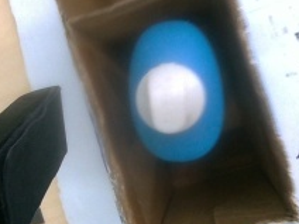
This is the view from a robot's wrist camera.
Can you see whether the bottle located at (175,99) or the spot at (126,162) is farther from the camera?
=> Farther: the spot at (126,162)
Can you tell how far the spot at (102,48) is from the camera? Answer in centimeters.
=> Approximately 21.6 centimeters.
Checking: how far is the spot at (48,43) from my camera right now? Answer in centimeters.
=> Estimated at 35.8 centimeters.
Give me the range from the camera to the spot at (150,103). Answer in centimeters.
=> Depth: 13.5 centimeters.
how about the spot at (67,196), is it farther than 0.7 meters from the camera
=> no
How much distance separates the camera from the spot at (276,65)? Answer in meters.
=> The spot at (276,65) sits about 0.310 meters away.
